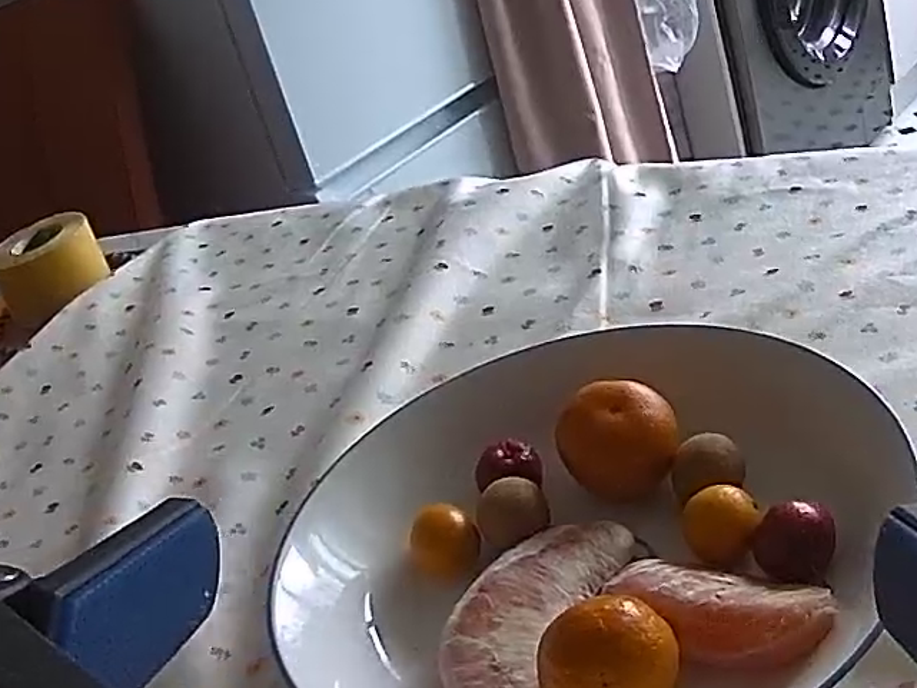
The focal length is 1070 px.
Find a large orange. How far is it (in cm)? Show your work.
Pixel: (618, 432)
Edge pixels: (566, 403), (669, 471)
Size in the image = sqrt((669 - 566)**2 + (471 - 403)**2) = 123 px
Physical size ~ 4.3 cm
Distance = focal length * physical size / size in the image = 1070 * 4.3 / 123 = 37.4 cm
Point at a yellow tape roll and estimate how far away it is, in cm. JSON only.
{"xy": [53, 258], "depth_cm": 66.0}
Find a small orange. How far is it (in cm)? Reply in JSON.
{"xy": [610, 651], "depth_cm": 26.9}
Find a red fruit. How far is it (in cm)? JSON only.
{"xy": [793, 541], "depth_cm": 30.8}
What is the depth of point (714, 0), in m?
1.750
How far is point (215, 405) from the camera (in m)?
0.514
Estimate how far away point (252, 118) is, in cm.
119.9
